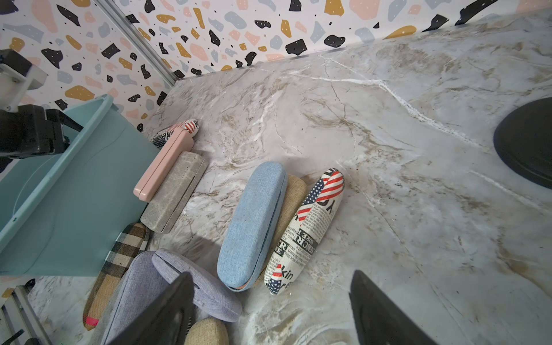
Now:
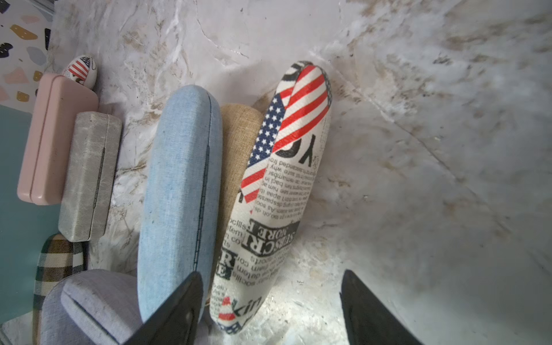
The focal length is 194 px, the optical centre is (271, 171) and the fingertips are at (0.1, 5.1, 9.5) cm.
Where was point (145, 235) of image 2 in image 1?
[234, 227]
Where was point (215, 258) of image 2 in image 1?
[271, 247]
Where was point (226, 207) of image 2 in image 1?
[278, 226]
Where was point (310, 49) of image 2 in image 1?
[336, 160]
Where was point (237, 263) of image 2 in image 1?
[288, 248]
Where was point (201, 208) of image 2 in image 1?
[271, 220]
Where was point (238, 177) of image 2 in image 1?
[289, 212]
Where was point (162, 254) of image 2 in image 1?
[249, 236]
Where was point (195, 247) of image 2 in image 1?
[264, 238]
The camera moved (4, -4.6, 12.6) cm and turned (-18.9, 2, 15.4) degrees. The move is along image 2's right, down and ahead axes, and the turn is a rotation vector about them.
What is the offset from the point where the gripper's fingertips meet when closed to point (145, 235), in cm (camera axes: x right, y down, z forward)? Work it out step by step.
Match in image 1: (234, 227)
Lens distortion: small
Without the rotation = (234, 227) rotated by (18.9, -2, -15.4) degrees = (236, 171)
Disparity in x = 236 − 145 = 91 px
Pixels from centre = 236 − 271 = -35 px
Depth = (focal length × move right − pixels from centre × move ahead) / disparity = (194 × 4 − (-35) × 12.6) / 91 = (776 − (-441)) / 91 = 1217 / 91 = 13.4 cm
Right of the camera ≈ -8.8 cm
Down from the camera ≈ 4.1 cm
Offset = (right, down, depth) − fingertips = (-8.8, 4.1, 13.4) − (0.1, 5.1, 9.5) = (-8.9, -1.0, 3.9) cm
Between the fingers? no
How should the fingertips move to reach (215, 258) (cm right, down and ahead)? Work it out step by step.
Match in image 1: (271, 247)
Lens distortion: small
Without the rotation = (271, 247) rotated by (18.9, -2, -15.4) degrees = (275, 179)
Disparity in y = 179 − 258 = -79 px
Pixels from centre = 179 − 171 = 8 px
Depth = (focal length × move down − pixels from centre × move ahead) / disparity = (194 × (-4.6) − 8 × 12.6) / (-79) = (-892.4 − 100.8) / (-79) = -993.2 / (-79) = 12.6 cm
Right of the camera ≈ -3.7 cm
Down from the camera ≈ 5.3 cm
Offset = (right, down, depth) − fingertips = (-3.7, 5.3, 12.6) − (0.1, 5.1, 9.5) = (-3.8, 0.2, 3.1) cm
Between the fingers? no
